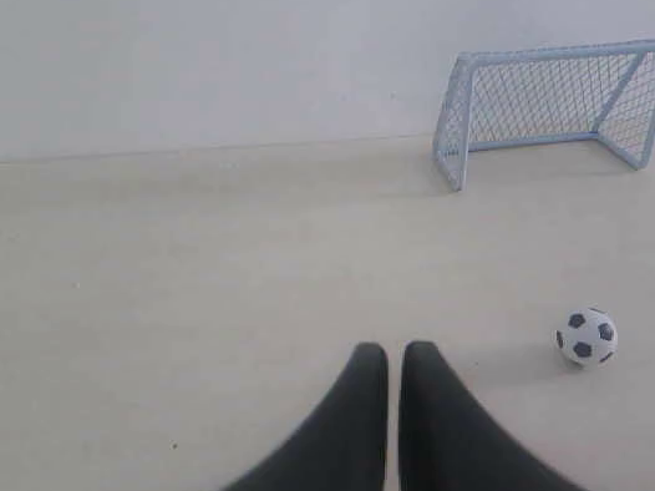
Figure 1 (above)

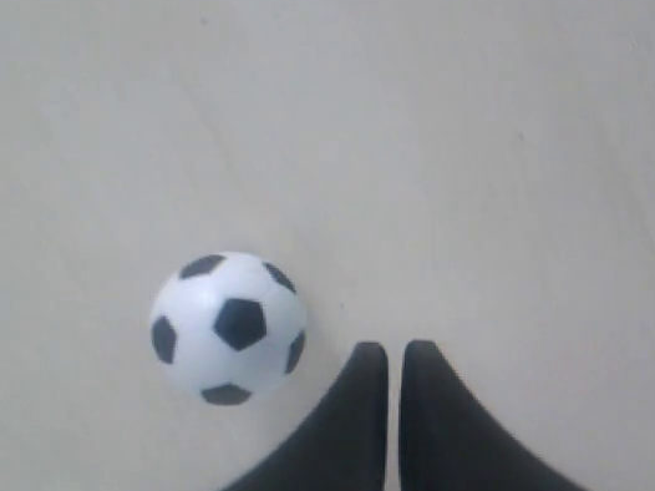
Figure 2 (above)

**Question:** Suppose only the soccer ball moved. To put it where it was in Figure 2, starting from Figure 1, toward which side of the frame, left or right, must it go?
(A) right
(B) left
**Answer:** B

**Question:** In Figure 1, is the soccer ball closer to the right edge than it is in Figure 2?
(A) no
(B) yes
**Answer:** B

